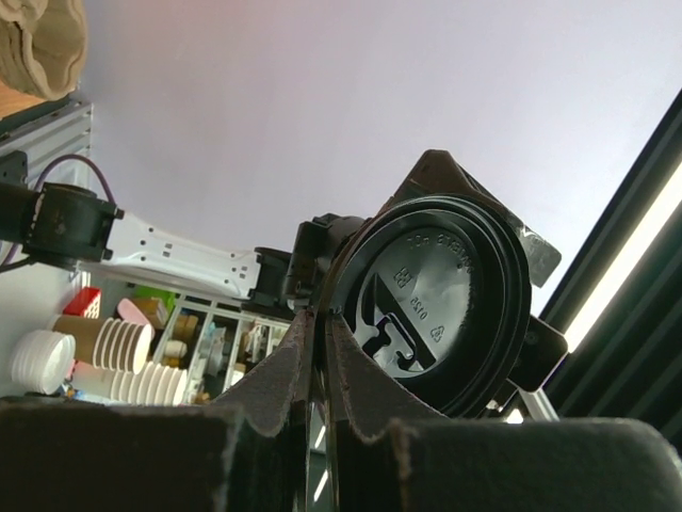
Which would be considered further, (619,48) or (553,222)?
(553,222)

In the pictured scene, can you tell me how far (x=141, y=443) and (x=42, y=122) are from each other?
72.7 cm

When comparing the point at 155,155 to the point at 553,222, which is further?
the point at 553,222

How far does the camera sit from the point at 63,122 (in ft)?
2.147

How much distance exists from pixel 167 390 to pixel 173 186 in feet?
1.260

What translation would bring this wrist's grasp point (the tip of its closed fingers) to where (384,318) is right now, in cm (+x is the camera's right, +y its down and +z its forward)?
(2.2, 0.3, 1.7)

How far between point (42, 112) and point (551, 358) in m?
0.683

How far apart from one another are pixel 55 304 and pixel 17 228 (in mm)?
343

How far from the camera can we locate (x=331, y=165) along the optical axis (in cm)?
80.4

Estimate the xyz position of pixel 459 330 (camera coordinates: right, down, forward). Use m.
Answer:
(0.046, 0.029, 0.179)

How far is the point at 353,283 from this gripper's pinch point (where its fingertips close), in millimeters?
16

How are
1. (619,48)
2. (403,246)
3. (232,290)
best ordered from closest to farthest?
(403,246) → (232,290) → (619,48)

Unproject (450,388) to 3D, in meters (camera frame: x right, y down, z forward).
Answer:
(0.042, 0.051, 0.178)

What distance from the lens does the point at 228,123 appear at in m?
0.761

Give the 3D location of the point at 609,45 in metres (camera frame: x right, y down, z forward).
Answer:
(0.412, -0.324, 0.722)

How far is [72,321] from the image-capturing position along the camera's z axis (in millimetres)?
765

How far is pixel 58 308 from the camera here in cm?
77.6

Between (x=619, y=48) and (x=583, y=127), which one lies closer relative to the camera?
(x=619, y=48)

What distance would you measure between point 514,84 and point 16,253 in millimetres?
779

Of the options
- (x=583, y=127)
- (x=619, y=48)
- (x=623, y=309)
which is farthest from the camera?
(x=623, y=309)

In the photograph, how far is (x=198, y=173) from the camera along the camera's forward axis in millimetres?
802

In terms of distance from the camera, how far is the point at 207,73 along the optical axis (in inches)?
28.36

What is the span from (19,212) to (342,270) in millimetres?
475

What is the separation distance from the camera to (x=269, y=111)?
2.476 feet

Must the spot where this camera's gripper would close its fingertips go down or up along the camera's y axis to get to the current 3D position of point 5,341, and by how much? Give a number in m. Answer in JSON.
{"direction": "down", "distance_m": 0.102}

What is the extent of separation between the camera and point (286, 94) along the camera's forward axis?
74.2cm

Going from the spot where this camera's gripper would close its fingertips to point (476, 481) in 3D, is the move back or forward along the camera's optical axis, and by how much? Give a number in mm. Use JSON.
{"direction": "back", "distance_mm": 118}
